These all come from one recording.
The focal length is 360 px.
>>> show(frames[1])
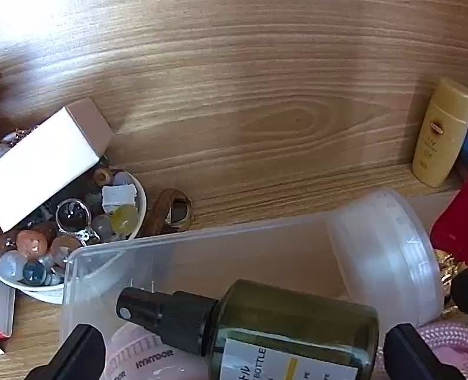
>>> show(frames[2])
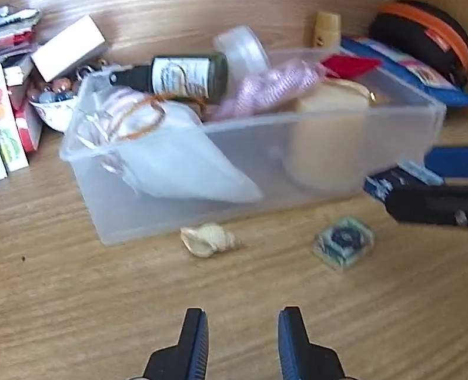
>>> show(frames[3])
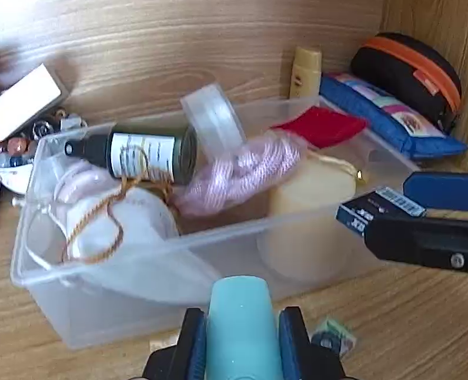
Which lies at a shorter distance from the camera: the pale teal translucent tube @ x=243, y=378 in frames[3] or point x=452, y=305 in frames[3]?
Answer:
the pale teal translucent tube @ x=243, y=378 in frames[3]
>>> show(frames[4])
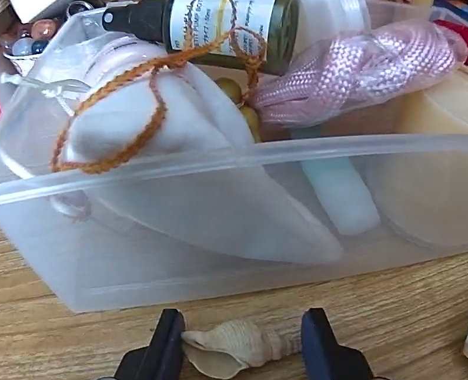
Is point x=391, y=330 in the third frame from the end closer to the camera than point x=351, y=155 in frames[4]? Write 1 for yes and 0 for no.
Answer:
0
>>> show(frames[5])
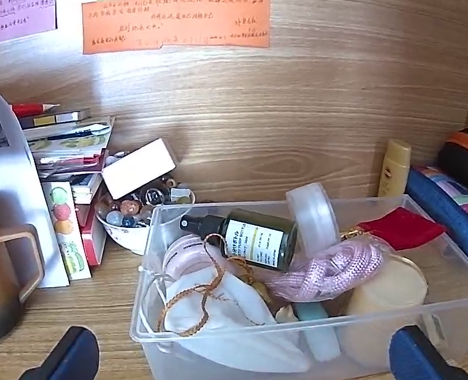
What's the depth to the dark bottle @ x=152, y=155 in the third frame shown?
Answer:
21.8 cm
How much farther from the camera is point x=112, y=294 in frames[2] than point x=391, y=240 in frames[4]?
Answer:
6.7 cm
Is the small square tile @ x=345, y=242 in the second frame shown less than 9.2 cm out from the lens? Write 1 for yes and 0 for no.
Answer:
0
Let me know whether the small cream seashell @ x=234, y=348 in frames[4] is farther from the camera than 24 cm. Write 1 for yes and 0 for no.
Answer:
0
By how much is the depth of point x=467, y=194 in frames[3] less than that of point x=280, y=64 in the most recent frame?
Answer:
26.1 cm
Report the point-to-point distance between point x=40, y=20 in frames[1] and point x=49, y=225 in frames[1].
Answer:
12.7 cm
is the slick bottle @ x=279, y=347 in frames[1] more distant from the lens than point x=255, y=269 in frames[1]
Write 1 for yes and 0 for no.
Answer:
0
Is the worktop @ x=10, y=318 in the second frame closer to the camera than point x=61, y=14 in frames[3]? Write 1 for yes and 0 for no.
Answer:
1
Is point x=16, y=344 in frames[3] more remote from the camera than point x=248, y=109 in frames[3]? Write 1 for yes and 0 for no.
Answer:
0
